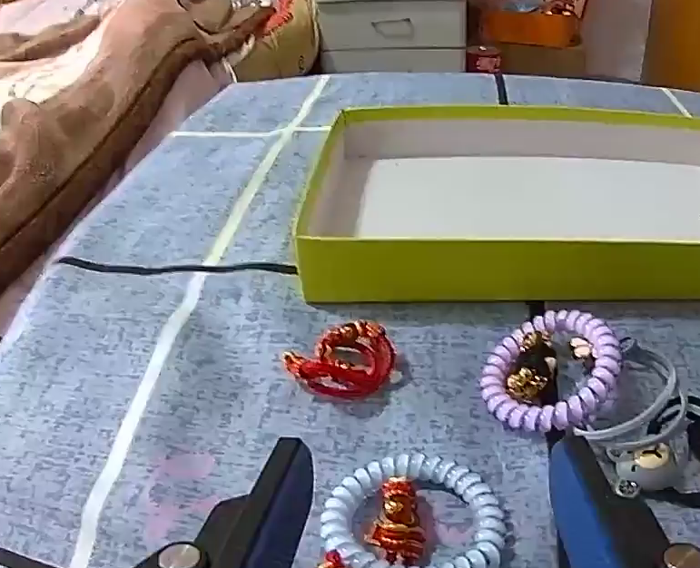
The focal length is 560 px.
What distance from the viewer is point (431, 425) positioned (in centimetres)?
18.9

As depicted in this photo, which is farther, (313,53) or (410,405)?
(313,53)

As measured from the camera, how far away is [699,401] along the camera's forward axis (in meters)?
0.166

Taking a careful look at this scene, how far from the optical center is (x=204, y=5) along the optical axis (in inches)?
48.96

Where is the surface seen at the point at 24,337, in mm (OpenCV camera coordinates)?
(-161, 24, 240)

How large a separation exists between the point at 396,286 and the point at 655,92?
1.164 feet

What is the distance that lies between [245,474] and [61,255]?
19.0 cm

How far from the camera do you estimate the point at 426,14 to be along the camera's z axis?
50.69 inches

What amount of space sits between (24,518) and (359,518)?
0.124 meters

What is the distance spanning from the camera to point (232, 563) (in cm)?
7.7

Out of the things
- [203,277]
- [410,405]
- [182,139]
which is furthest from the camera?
[182,139]

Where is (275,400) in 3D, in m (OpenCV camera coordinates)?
(-0.028, 0.043, 0.206)

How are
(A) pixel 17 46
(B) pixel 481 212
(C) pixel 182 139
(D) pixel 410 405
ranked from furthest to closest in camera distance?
(A) pixel 17 46
(C) pixel 182 139
(B) pixel 481 212
(D) pixel 410 405

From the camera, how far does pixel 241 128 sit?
413mm

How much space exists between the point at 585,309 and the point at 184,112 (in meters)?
0.688

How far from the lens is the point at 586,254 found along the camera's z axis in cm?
20.8

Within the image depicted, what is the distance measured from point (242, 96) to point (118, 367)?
31.9 centimetres

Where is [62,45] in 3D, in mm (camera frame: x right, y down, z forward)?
(-746, -598, 1191)

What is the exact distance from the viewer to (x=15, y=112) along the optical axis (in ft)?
2.289

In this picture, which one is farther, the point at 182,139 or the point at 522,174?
the point at 182,139

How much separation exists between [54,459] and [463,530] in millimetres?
152

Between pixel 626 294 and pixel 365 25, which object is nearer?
pixel 626 294

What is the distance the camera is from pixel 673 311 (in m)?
0.216
